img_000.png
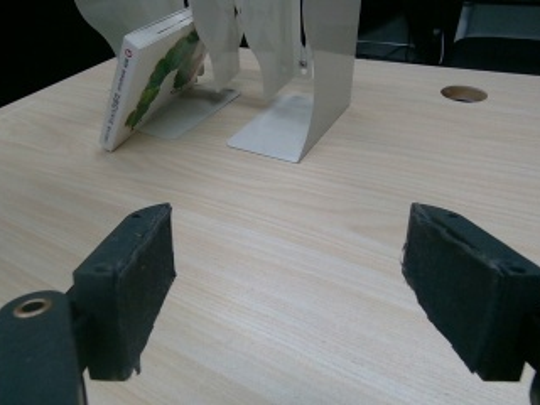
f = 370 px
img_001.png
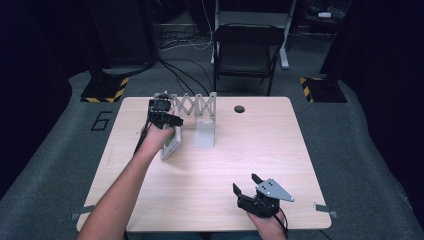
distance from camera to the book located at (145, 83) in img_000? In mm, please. 360 mm
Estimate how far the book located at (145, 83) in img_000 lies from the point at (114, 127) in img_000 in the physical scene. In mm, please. 54 mm
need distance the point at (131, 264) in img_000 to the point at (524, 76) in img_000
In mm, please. 544 mm
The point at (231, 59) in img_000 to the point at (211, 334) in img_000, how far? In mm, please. 349 mm
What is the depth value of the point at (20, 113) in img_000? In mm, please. 460 mm
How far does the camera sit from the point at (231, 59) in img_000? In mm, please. 449 mm
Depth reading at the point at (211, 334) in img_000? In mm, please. 207 mm
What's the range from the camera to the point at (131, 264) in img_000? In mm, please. 71 mm
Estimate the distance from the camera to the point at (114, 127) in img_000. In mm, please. 355 mm
